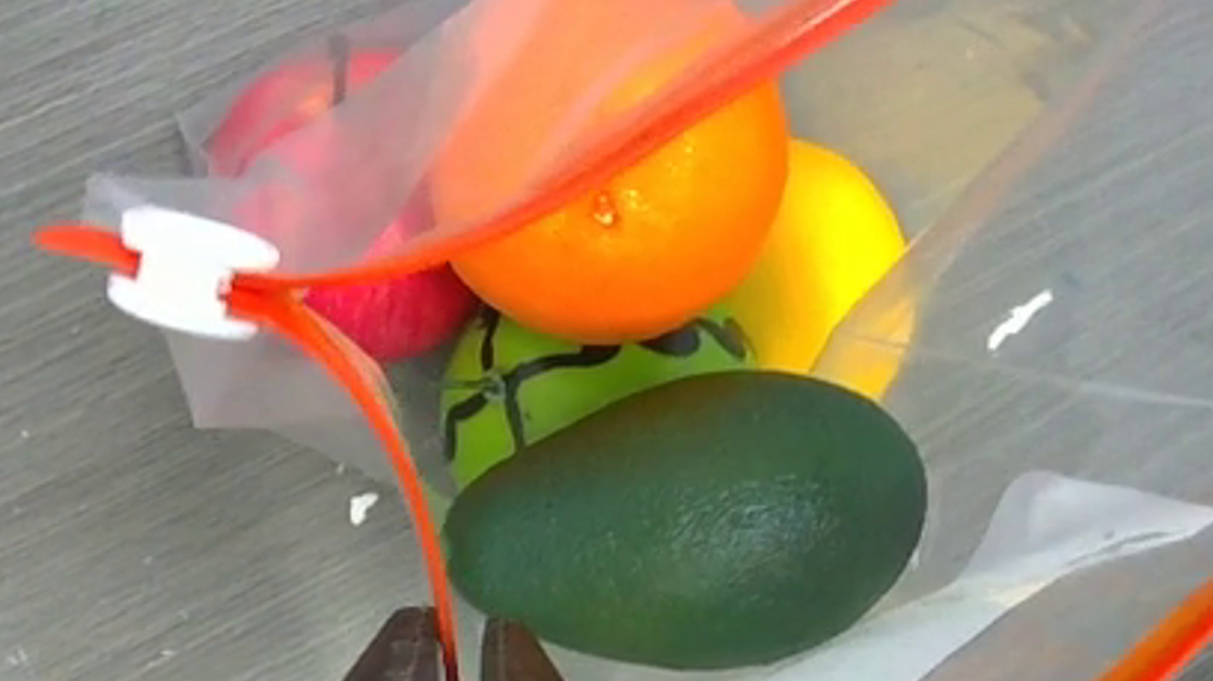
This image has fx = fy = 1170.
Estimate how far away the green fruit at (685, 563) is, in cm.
23.2
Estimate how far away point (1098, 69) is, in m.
0.406
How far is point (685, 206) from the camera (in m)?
0.220
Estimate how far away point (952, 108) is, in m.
0.393
